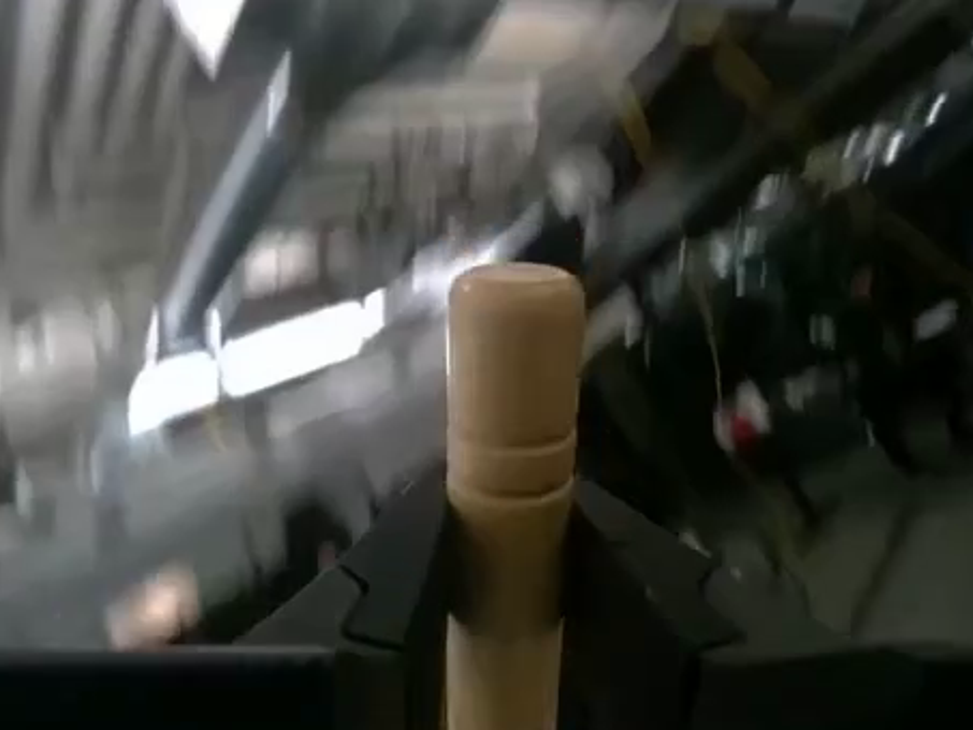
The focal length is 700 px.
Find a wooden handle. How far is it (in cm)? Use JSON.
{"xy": [516, 320], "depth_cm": 8.0}
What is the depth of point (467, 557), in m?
0.087
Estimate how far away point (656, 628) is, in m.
0.065
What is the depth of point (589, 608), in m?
0.083
